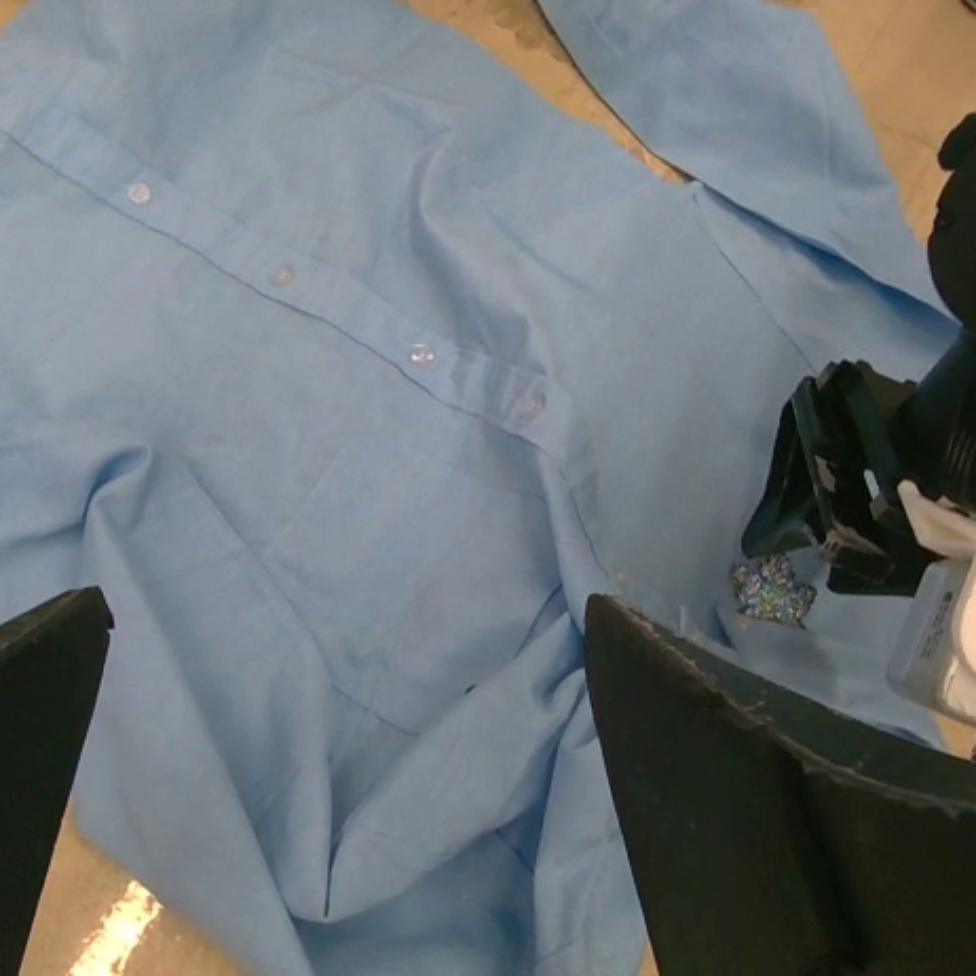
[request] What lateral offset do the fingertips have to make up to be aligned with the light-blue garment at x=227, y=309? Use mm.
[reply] 70 mm to the left
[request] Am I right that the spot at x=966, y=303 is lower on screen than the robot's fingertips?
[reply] no
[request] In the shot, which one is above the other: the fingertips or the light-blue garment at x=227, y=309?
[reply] the light-blue garment at x=227, y=309
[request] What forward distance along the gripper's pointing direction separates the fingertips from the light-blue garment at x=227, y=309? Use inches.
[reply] around 10.1 in
